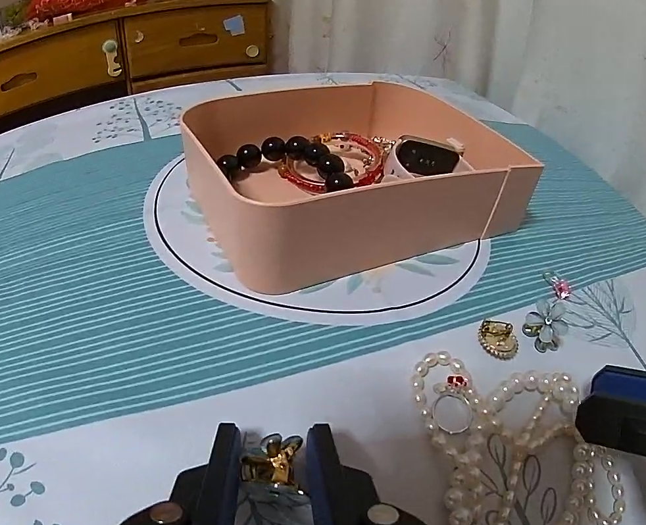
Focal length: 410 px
pale blue flower brooch (x, y): x=543, y=329
viewer distance to the round gold pendant at x=498, y=339: 6 in
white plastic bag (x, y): not in frame
the tabletop at x=20, y=311 camera depth: 6 in
pink rectangular box in frame: Y
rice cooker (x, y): not visible
